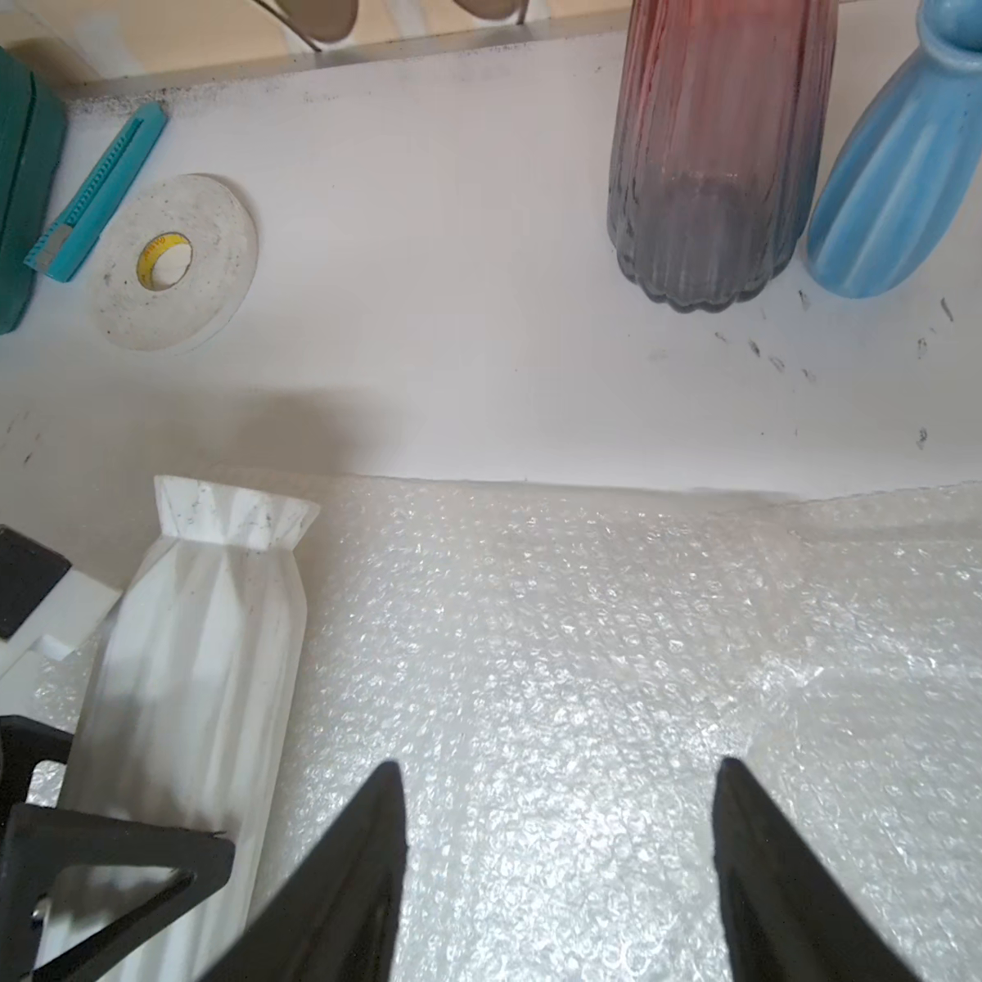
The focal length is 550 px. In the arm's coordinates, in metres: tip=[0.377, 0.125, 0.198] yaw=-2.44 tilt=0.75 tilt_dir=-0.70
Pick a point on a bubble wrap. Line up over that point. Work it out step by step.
Bubble wrap: pixel (602, 681)
Going straight down, the gripper lands at: (607, 701)
Gap right in the picture ≈ -0.002 m
Gap up in the picture ≈ 0.010 m
Picture right, in the arm's axes = (cos(yaw), sin(yaw)) = (cos(-2.44), sin(-2.44)) = (-0.764, -0.645)
Picture up, in the arm's axes = (-sin(yaw), cos(yaw)) = (0.645, -0.764)
Move = gap right · picture right + gap up · picture up = -0.002 · (-0.764, -0.645) + 0.010 · (0.645, -0.764) = (0.008, -0.006) m
Target = tip + move = (0.377, 0.125) + (0.008, -0.006) = (0.385, 0.119) m
Distance to move = √(0.008² + (-0.006)²) = 0.010 m
Lined up before moving (within 0.02 m)? 0.010 < 0.02, so yes
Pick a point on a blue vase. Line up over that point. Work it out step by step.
Blue vase: pixel (900, 169)
Going straight down, the gripper lands at: (607, 701)
Gap right in the picture ≈ 0.124 m
Gap up in the picture ≈ 0.196 m
Picture right, in the arm's axes = (cos(yaw), sin(yaw)) = (cos(-2.44), sin(-2.44)) = (-0.764, -0.645)
Picture up, in the arm's axes = (-sin(yaw), cos(yaw)) = (0.645, -0.764)
Move = gap right · picture right + gap up · picture up = 0.124 · (-0.764, -0.645) + 0.196 · (0.645, -0.764) = (0.032, -0.230) m
Target = tip + move = (0.377, 0.125) + (0.032, -0.230) = (0.409, -0.105) m
Distance to move = √(0.032² + (-0.230)²) = 0.232 m
Lined up before moving (within 0.02 m)? 0.232 ≥ 0.02, so no
